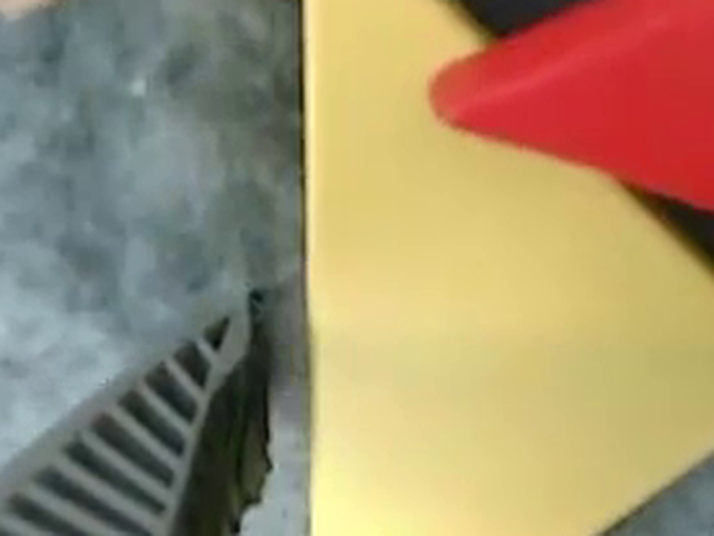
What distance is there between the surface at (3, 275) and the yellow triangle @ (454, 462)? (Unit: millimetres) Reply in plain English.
Straight-line distance, the surface at (3, 275) to the yellow triangle @ (454, 462): 45 mm.
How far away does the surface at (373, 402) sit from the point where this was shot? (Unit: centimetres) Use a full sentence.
The camera is separated from the surface at (373, 402) by 10.9 cm.
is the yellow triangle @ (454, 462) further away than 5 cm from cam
Yes
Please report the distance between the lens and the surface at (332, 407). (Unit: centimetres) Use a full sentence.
Relative to the camera, the surface at (332, 407) sits at a depth of 10.9 cm.
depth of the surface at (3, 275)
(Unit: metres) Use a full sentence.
From the lens, the surface at (3, 275) is about 0.104 m away.
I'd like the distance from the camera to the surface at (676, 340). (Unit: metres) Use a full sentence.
Along the camera's viewing axis, the surface at (676, 340) is 0.106 m out.
